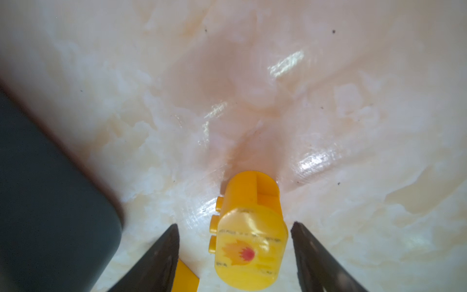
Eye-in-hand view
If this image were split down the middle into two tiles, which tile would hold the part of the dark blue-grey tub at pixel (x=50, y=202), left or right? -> left
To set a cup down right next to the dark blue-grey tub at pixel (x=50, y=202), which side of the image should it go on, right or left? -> left
